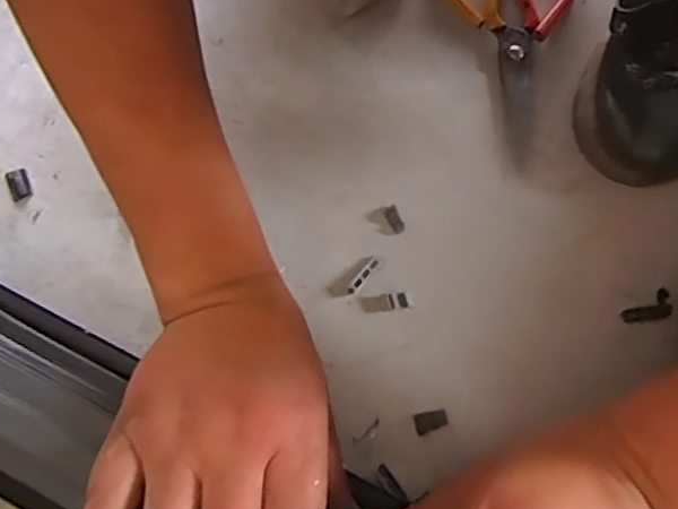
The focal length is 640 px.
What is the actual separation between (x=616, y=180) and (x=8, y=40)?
0.404m

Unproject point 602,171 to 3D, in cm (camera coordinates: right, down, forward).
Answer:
(16.3, -5.2, 38.8)

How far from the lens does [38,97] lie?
1.351 feet

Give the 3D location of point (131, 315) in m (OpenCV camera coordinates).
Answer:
(-0.115, 0.032, 0.372)

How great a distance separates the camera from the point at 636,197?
39.6 centimetres

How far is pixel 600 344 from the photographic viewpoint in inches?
14.53

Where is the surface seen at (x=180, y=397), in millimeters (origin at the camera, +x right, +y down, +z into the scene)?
(-62, 55, 264)

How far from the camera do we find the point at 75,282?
0.377 metres

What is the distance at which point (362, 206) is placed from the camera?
0.391 m

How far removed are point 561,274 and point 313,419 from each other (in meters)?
0.193

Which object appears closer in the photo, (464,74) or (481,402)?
(481,402)

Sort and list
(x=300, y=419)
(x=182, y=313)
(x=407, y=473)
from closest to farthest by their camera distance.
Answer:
1. (x=300, y=419)
2. (x=182, y=313)
3. (x=407, y=473)

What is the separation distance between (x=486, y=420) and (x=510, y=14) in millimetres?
269

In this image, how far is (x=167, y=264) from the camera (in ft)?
0.961

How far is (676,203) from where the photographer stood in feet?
1.290

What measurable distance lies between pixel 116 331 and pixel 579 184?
0.288m

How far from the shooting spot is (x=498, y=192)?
1.295ft

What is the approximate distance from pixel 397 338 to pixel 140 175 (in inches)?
6.60

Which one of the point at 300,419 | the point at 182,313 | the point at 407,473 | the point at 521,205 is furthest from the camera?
the point at 521,205

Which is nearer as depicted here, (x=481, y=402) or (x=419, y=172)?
(x=481, y=402)

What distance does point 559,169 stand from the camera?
0.401m

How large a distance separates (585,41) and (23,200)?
37.6 centimetres

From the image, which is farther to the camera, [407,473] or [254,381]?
[407,473]
